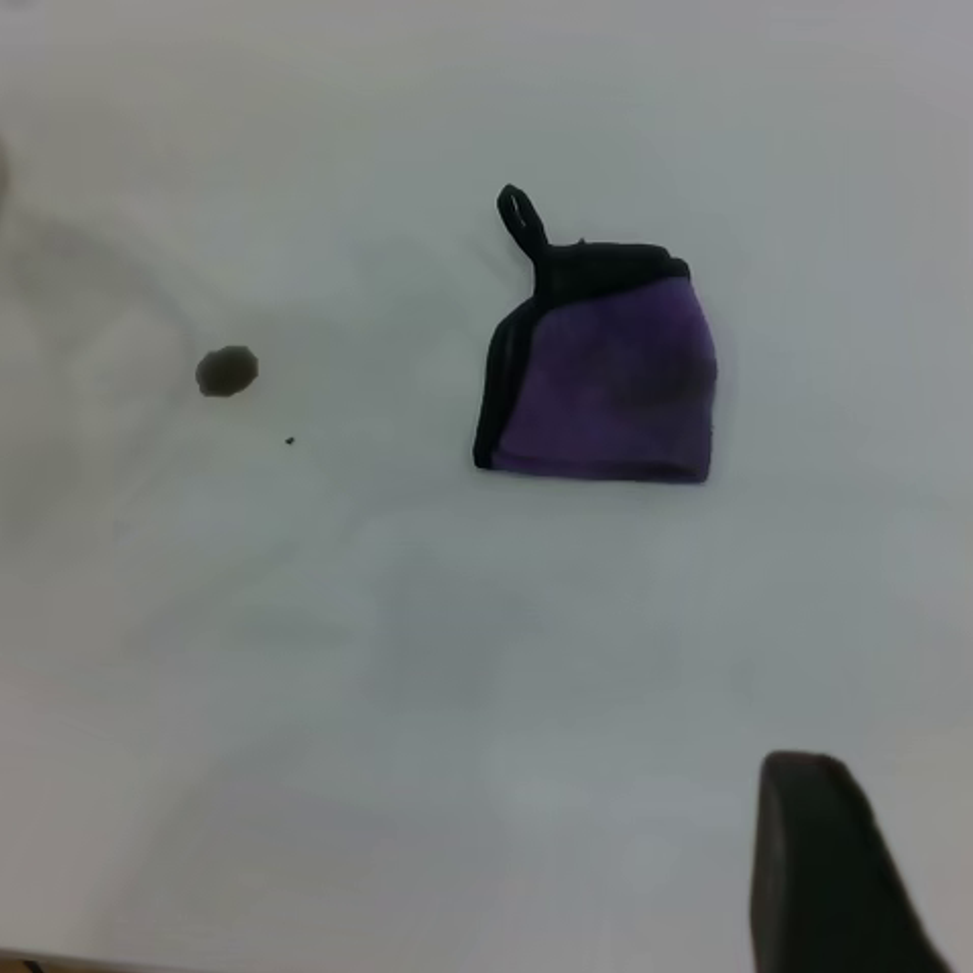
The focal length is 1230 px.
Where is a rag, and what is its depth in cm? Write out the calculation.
Pixel: (609, 377)
Edge pixels: (495, 328), (713, 350)
Apparent size = sqrt((713 - 495)**2 + (350 - 328)**2) = 219 px
Physical size ~ 10.4 cm
Distance = focal length * physical size / apparent size = 1230 * 10.4 / 219 = 58.4 cm
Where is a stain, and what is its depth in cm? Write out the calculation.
Pixel: (224, 369)
Edge pixels: (196, 382), (258, 361)
Apparent size = sqrt((258 - 196)**2 + (382 - 361)**2) = 65 px
Physical size ~ 3.2 cm
Distance = focal length * physical size / apparent size = 1230 * 3.2 / 65 = 60.6 cm
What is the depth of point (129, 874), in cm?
48.7
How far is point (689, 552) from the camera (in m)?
0.538
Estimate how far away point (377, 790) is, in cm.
49.5
